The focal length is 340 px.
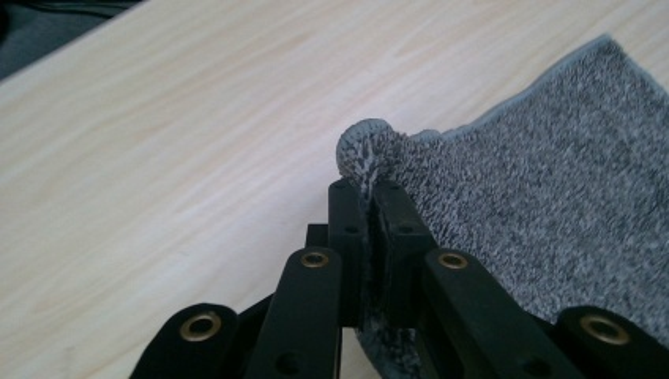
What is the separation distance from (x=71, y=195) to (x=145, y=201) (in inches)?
2.09

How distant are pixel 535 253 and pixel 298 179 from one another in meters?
0.138

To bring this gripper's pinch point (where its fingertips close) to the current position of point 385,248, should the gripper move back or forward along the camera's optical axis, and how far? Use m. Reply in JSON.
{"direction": "back", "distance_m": 0.031}

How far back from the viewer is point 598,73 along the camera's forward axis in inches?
8.46

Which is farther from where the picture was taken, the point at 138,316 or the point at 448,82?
the point at 448,82

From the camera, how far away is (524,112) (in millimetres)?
208

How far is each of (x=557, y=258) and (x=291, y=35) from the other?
0.730ft

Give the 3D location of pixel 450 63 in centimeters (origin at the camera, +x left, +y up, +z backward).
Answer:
(-8.0, 8.5, -23.1)

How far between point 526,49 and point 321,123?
0.148 meters

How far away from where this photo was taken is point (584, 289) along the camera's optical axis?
0.562 feet

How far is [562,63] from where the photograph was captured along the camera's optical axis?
220 mm

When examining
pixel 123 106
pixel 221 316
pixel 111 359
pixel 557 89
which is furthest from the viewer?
pixel 123 106

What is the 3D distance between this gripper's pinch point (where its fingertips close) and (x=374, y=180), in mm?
11

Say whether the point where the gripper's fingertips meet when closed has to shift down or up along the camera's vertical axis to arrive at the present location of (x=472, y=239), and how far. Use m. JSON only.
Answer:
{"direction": "down", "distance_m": 0.019}

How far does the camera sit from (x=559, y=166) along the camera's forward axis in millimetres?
195

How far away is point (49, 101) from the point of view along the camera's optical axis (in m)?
0.248

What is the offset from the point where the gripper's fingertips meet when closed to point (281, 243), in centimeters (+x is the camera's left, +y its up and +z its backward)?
(4.1, -2.6, -8.8)

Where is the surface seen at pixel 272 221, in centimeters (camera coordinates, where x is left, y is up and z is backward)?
(3.6, -2.0, -20.5)

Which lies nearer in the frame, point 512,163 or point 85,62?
point 512,163

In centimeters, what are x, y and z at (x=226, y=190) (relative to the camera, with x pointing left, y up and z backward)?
(6.7, -0.1, -21.4)

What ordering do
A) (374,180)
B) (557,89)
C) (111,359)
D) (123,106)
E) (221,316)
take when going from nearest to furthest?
(221,316) → (374,180) → (111,359) → (557,89) → (123,106)

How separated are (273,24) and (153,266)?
188 mm

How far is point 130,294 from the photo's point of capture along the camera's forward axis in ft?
0.650

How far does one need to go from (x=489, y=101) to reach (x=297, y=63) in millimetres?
132

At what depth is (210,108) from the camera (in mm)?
235

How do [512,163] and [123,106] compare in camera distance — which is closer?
[512,163]

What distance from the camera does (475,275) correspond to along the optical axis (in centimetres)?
6.6
